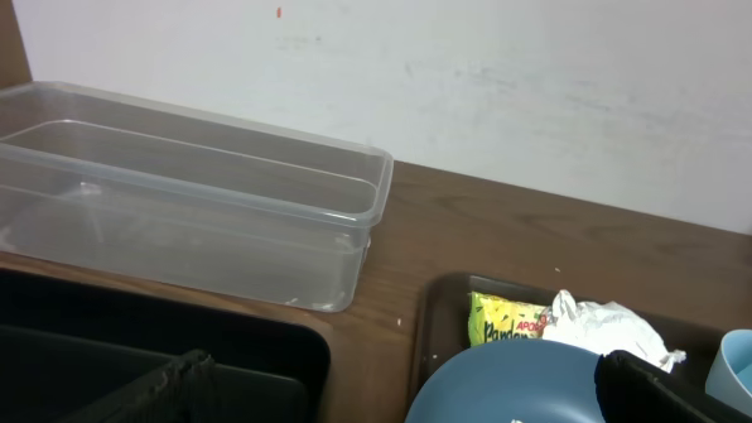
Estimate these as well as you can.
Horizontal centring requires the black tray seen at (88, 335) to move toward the right.
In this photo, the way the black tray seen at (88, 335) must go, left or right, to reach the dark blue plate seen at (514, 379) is right.
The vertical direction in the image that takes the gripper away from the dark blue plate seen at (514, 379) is up.
